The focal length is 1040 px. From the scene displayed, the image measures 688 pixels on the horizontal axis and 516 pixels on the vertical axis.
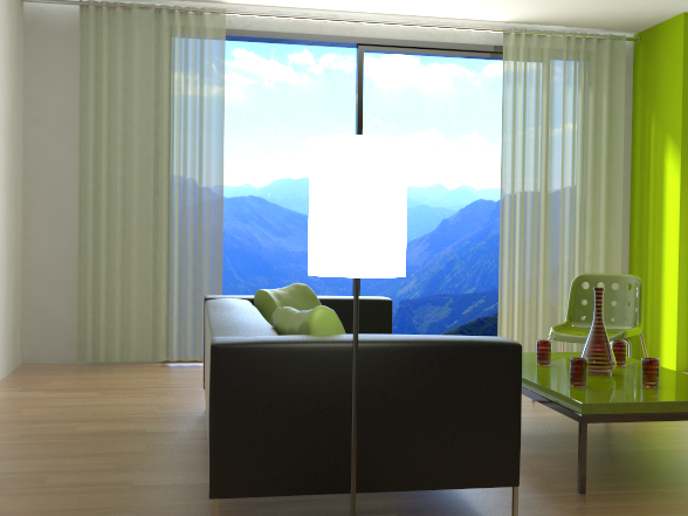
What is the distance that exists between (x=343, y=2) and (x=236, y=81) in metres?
6.61

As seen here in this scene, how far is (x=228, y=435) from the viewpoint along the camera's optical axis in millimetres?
3240

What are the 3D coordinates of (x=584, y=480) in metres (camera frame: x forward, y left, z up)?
(3.86, -0.91, -0.84)

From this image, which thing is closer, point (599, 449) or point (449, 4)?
point (599, 449)

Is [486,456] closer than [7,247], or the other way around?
[486,456]

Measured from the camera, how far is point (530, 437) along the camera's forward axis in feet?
16.3

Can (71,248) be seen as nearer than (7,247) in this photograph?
No

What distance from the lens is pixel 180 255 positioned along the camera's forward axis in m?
7.71

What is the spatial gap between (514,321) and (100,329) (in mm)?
3103

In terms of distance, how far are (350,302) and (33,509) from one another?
7.61ft

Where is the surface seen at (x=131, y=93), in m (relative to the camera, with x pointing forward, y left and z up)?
(7.59, 1.51, 1.18)

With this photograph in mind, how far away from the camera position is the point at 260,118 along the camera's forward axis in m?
14.0

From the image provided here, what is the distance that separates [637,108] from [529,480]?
16.0 feet

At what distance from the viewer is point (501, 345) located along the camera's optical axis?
3367 mm

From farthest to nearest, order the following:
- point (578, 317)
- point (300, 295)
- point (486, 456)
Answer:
point (578, 317)
point (300, 295)
point (486, 456)

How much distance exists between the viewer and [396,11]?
771 centimetres

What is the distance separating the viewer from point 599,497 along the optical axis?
12.5 feet

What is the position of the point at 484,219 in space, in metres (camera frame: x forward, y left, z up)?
(14.12, -1.93, 0.53)

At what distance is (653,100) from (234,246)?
729 centimetres

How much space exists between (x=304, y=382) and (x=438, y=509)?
78cm

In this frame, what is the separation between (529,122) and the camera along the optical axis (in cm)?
804

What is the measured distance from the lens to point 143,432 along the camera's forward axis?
16.7 feet

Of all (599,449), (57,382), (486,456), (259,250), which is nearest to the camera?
(486,456)
